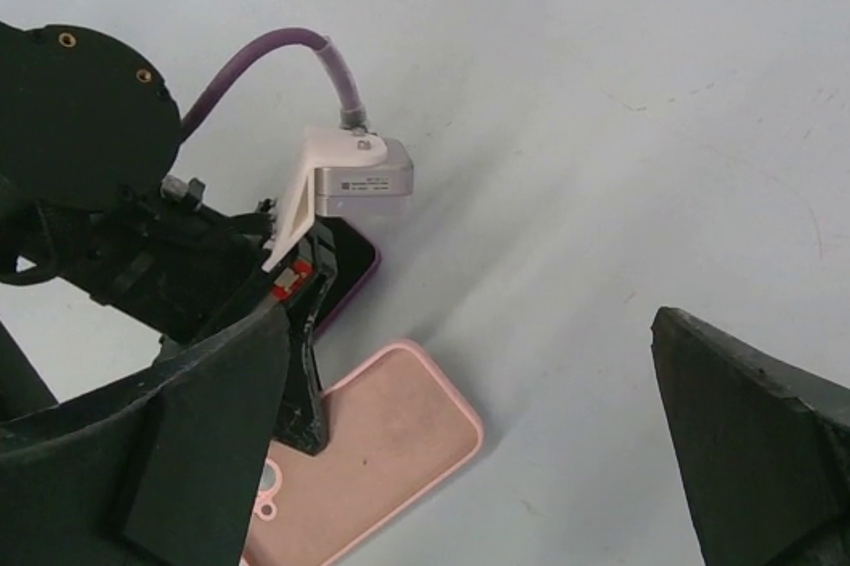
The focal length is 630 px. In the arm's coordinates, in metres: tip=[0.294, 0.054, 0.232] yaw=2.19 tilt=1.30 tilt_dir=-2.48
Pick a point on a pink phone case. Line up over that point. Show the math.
Pink phone case: pixel (406, 428)
Going straight down, the gripper lands at: (544, 433)
Gap right in the picture ≈ -0.080 m
Gap up in the picture ≈ 0.005 m
Picture right, in the arm's axes = (cos(yaw), sin(yaw)) = (cos(2.19), sin(2.19)) = (-0.580, 0.814)
Picture up, in the arm's axes = (-sin(yaw), cos(yaw)) = (-0.814, -0.580)
Move = gap right · picture right + gap up · picture up = -0.080 · (-0.580, 0.814) + 0.005 · (-0.814, -0.580) = (0.042, -0.068) m
New position = tip + move = (0.294, 0.054) + (0.042, -0.068) = (0.336, -0.014) m
Length of the move = √(0.042² + (-0.068)²) = 0.080 m
Already lined up (within 0.02 m)? 0.080 ≥ 0.02, so no
